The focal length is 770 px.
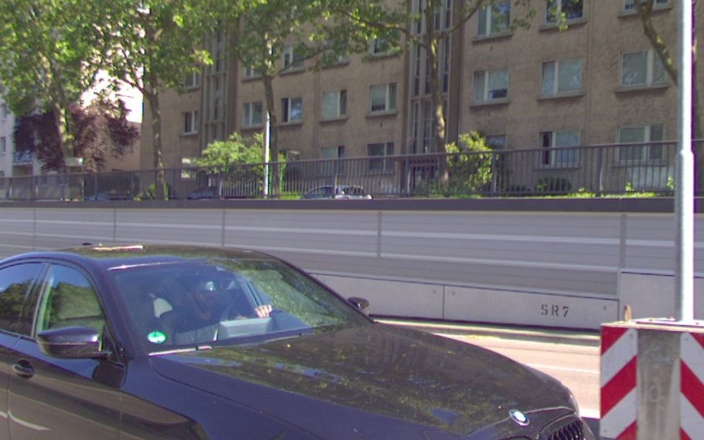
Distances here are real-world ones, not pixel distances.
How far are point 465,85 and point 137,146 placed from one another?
35880 mm

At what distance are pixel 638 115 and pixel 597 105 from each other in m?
1.69

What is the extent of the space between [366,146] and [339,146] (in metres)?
1.90

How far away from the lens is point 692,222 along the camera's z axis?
13013mm

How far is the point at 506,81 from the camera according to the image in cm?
3194

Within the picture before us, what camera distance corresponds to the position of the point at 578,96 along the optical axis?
29.6 meters

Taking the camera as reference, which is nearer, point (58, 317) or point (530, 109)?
point (58, 317)

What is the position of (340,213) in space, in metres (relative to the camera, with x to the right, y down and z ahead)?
(-0.26, -0.15, 18.85)

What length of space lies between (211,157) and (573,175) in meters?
23.7

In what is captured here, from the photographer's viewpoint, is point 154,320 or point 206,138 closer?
point 154,320

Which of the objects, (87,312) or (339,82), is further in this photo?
(339,82)

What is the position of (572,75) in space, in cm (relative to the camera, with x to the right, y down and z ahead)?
(867, -551, 2991)

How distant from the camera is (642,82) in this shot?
1099 inches

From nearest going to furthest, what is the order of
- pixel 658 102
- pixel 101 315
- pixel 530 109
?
pixel 101 315, pixel 658 102, pixel 530 109

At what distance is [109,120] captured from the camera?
52468mm

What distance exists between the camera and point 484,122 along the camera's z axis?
107ft

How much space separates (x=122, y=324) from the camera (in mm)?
5445

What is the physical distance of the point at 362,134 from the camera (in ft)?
124

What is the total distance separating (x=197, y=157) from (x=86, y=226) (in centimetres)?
2002

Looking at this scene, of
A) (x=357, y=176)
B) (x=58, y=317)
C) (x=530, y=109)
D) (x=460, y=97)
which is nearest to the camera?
(x=58, y=317)

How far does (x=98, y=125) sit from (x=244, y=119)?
12.6 metres

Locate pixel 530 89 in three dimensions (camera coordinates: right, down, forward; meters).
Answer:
(7.29, -5.17, 31.14)

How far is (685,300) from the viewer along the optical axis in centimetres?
1298
